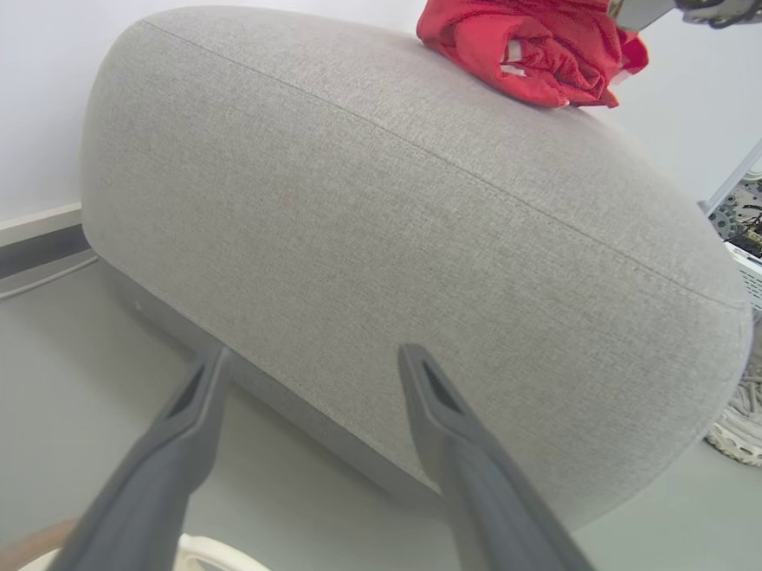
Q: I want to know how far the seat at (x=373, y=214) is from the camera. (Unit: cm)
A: approximately 28.0 cm
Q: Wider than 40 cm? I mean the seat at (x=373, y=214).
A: no
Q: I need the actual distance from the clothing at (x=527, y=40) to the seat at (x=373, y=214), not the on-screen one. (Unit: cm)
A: approximately 22.4 cm
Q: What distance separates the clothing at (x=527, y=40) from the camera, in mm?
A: approximately 344 mm
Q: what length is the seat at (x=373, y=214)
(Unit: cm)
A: approximately 53.1 cm
